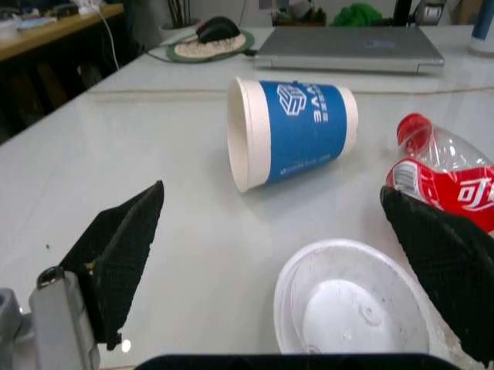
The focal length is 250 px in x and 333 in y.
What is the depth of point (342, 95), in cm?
24.3
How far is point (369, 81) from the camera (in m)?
0.392
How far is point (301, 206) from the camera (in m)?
0.235
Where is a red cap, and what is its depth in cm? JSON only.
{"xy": [414, 129], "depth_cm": 23.8}
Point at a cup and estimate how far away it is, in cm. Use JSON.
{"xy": [289, 127], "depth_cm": 21.6}
